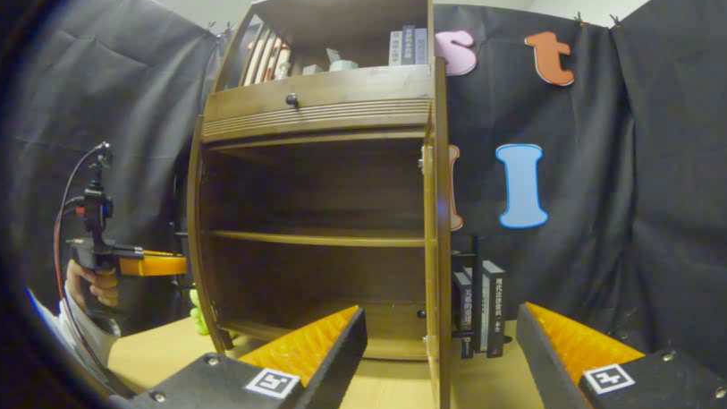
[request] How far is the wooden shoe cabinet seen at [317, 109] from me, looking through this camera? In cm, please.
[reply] ~54.4 centimeters
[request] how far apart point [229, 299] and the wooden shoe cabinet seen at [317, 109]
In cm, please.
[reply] ~59.7 centimeters
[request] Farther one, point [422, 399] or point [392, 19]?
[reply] Point [392, 19]
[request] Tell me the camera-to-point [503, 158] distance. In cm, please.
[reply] ~82.8 centimeters
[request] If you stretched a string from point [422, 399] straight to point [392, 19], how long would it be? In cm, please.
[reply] ~119.2 centimeters
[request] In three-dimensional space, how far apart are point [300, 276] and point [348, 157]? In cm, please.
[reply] ~47.9 centimeters
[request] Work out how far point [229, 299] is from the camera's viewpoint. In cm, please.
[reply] ~69.6 centimeters
